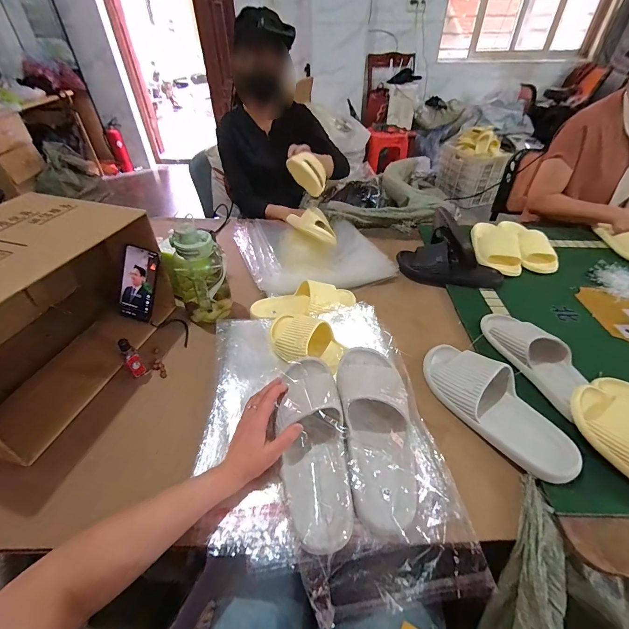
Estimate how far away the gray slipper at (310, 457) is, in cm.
48.4
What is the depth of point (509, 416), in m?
0.52
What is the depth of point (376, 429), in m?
0.47
